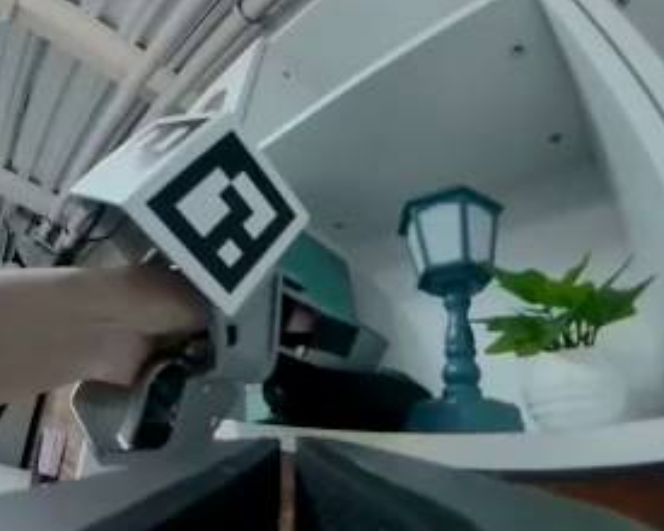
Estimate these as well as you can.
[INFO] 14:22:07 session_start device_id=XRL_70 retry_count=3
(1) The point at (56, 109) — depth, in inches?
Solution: 73.2 inches
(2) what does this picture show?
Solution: A hand holds a gripper device with a black and white square marker near a white shelf that has a teal lantern-style lamp and a green plant in a white pot.
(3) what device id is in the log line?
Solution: The device id is XRL_70.
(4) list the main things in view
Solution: lantern-style lamp, potted plant, shelf, hand-held gripper with marker, hand, gripper jaws
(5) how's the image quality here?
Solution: a bit soft and blurry, low detail
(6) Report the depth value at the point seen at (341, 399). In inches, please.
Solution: 9.2 inches
